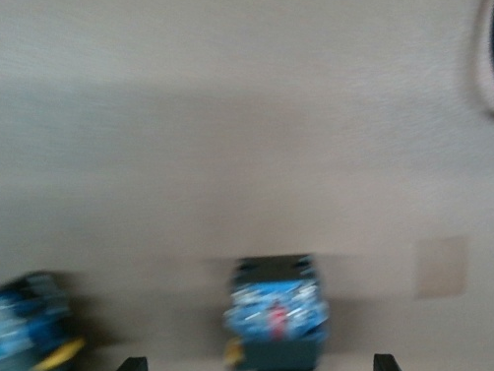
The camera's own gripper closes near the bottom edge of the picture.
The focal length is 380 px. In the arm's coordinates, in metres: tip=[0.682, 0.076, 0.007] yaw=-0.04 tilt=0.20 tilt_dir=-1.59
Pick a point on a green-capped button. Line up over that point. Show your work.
Green-capped button: pixel (277, 358)
Where the gripper would land: (263, 363)
Offset right in the image: about 0.007 m
Offset up in the image: about 0.010 m
Image right, in the arm's axes = (cos(yaw), sin(yaw)) = (cos(-0.04), sin(-0.04)) = (0.999, -0.040)
Image up, in the arm's axes = (-sin(yaw), cos(yaw)) = (0.040, 0.999)
Move = offset right * image right + offset up * image up = 0.007 * (0.999, -0.040) + 0.010 * (0.040, 0.999) = (0.007, 0.010) m
New position = tip + move = (0.682, 0.076) + (0.007, 0.010) = (0.689, 0.086) m
Distance to move = sqrt(0.007^2 + 0.010^2) = 0.012 m
Lined up to begin with (within 0.02 m)? 0.012 < 0.02, so yes
